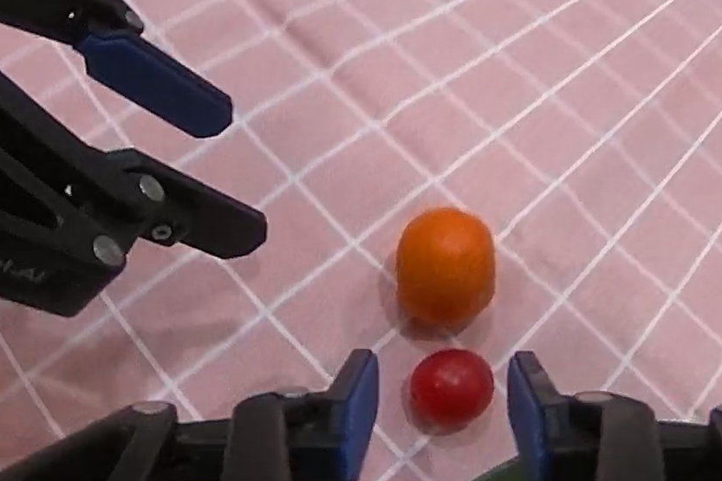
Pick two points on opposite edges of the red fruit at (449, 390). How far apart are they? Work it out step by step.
Actual size ≈ 3.0 cm
Edge pixels: (420, 361), (478, 419)
Apparent size = √((478 - 420)² + (419 - 361)²) = 82 px
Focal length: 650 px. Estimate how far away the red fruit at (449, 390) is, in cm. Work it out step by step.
Depth = focal length · actual size / apparent size = 650 · 3.0 / 82 = 23.8 cm
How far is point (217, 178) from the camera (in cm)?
26.8
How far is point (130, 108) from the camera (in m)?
0.28
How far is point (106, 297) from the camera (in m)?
0.23
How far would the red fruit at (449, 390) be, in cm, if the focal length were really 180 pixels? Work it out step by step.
Depth = focal length · actual size / apparent size = 180 · 3.0 / 82 = 6.6 cm
